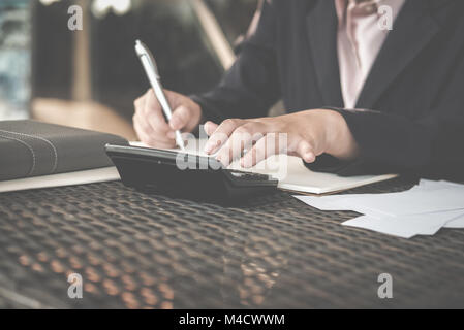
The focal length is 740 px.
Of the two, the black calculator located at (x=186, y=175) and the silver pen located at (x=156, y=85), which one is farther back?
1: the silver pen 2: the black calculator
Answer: 1
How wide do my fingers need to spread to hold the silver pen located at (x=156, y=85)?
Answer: 0.5 in
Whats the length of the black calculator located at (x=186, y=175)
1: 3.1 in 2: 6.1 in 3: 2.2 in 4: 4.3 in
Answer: 2
